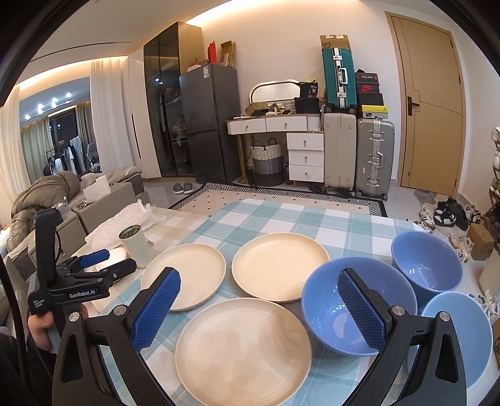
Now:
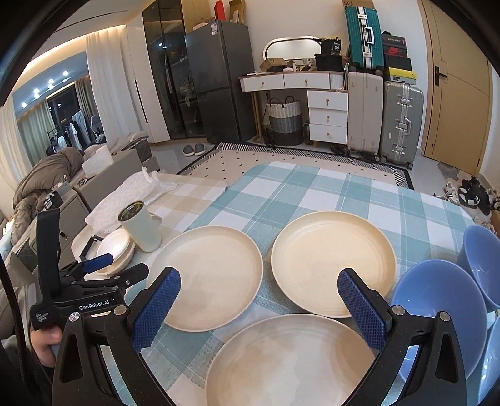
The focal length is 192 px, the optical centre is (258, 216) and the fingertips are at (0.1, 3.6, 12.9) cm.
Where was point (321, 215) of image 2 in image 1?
[275, 235]
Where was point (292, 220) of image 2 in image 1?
[251, 240]
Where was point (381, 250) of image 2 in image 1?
[321, 261]
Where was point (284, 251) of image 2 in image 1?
[244, 262]
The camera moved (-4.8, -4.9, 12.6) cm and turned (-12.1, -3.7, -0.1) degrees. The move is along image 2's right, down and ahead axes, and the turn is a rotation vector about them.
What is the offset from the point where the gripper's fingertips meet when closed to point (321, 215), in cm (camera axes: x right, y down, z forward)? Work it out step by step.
Match in image 1: (275, 235)
Lens distortion: too large to triangulate
Estimated depth ≈ 36.2 cm
Right of the camera ≈ 12.2 cm
Down from the camera ≈ -0.1 cm
Offset = (right, down, depth) − fingertips = (12.2, -0.1, 36.2) − (0.1, 3.6, 12.9) = (12.1, -3.7, 23.3) cm
Would closing now pinch that exact spot? no
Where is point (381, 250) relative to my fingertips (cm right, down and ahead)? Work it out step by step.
Match in image 1: (321, 261)
Lens distortion: too large to triangulate
Estimated depth ≈ 28.5 cm
Right of the camera ≈ 21.6 cm
Down from the camera ≈ 6.0 cm
Offset = (right, down, depth) − fingertips = (21.6, 6.0, 28.5) − (0.1, 3.6, 12.9) = (21.5, 2.4, 15.6) cm
Would closing now pinch that exact spot? no
